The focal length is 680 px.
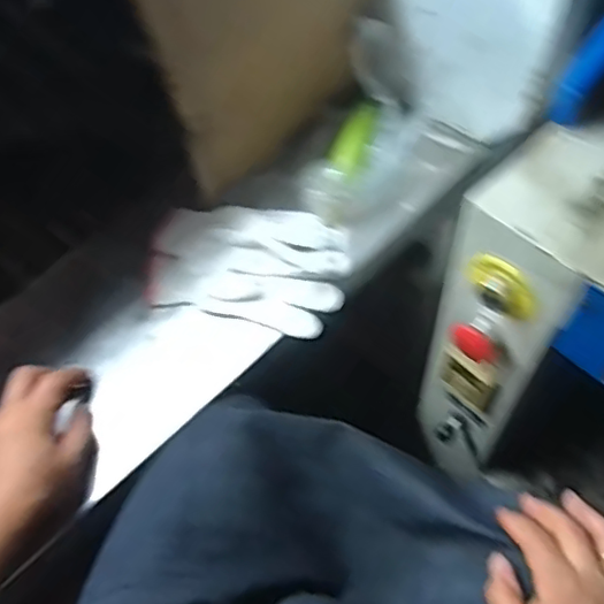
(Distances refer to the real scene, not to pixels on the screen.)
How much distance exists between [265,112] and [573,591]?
0.490m

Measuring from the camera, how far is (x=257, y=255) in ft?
2.187

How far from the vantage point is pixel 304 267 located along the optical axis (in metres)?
0.654

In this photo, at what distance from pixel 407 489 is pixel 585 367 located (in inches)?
6.47

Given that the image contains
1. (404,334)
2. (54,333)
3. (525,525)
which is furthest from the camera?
(404,334)

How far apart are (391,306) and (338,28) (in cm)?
28.9

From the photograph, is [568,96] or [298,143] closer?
[568,96]

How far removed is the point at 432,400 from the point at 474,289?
0.717 feet

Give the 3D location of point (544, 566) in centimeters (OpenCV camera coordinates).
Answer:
(16.2, 17.7, 45.6)

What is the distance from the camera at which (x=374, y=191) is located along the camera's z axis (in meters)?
0.696

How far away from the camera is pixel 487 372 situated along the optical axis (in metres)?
0.606

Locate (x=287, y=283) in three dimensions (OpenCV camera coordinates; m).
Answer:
(-0.015, -0.018, 0.669)

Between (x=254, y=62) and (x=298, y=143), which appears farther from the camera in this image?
(x=298, y=143)

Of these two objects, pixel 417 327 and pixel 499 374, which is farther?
pixel 417 327

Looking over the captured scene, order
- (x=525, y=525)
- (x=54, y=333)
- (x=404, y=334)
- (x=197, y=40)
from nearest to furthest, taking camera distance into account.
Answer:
1. (x=525, y=525)
2. (x=197, y=40)
3. (x=54, y=333)
4. (x=404, y=334)

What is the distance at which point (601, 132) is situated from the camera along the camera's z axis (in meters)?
0.512

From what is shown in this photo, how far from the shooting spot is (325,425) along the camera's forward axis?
57.1cm

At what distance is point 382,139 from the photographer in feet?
2.311

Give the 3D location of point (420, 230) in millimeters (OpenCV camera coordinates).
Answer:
(124, -75, 714)

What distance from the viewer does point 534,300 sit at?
0.502 m

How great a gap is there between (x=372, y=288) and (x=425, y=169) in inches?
5.34

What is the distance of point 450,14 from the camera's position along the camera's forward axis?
67.3 centimetres

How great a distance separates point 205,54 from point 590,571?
1.641 feet
